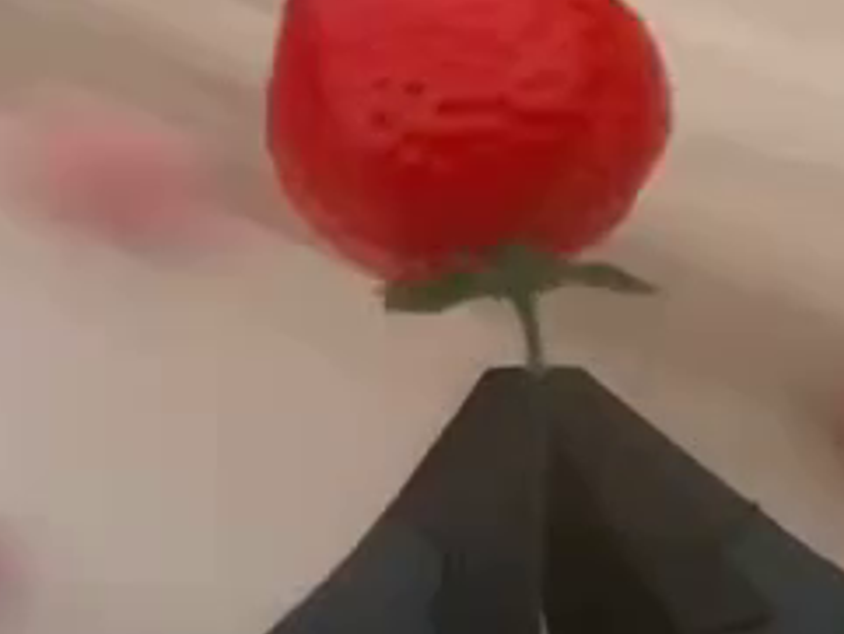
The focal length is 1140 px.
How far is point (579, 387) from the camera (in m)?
0.10
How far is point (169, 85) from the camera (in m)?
0.26
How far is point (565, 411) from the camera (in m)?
0.09
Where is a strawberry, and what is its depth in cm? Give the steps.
Location: (467, 75)
Edges: (277, 39), (638, 191)
Apparent size = sqrt((638 - 277)**2 + (191 - 39)**2) = 392 px
True size ~ 4.0 cm
Depth = focal length * true size / apparent size = 1140 * 4.0 / 392 = 11.6 cm
